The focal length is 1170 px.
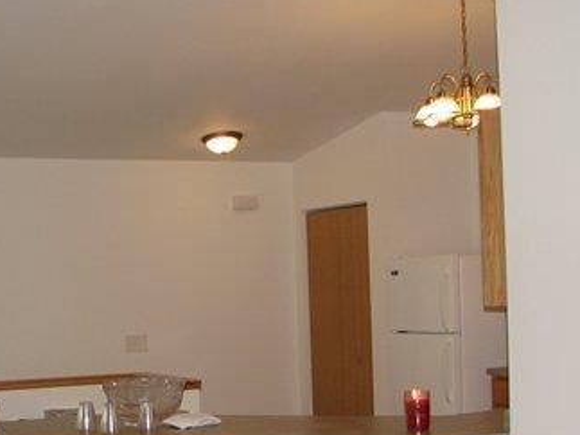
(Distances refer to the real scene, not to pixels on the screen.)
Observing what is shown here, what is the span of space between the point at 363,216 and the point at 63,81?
104 inches

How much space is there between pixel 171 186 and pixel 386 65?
2.06 m

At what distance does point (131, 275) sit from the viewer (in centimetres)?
808

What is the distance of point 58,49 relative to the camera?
593 centimetres

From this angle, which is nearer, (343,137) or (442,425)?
(442,425)

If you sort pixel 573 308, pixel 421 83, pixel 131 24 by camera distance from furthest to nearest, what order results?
1. pixel 421 83
2. pixel 131 24
3. pixel 573 308

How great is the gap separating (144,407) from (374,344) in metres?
3.98

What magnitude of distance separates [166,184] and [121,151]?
517mm

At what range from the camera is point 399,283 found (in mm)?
7605

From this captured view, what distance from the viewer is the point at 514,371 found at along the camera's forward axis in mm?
3736

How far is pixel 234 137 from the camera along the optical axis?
24.6 ft

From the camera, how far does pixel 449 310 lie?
7153mm

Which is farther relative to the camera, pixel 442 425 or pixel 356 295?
pixel 356 295

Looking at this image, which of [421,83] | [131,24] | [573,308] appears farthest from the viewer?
[421,83]

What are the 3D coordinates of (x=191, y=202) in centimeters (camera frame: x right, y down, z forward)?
(-71, -11, 840)

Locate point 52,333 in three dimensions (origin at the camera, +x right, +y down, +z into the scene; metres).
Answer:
(-1.59, 0.78, 7.71)

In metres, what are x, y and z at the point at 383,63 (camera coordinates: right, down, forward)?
(0.54, -0.89, 6.93)

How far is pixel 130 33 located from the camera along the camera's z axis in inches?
230

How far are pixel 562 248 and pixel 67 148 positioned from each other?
15.4 feet

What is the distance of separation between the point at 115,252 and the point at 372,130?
1959 mm

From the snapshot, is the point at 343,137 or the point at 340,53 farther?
the point at 343,137

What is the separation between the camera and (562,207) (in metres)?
3.56

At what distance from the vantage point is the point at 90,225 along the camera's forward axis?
7947 mm
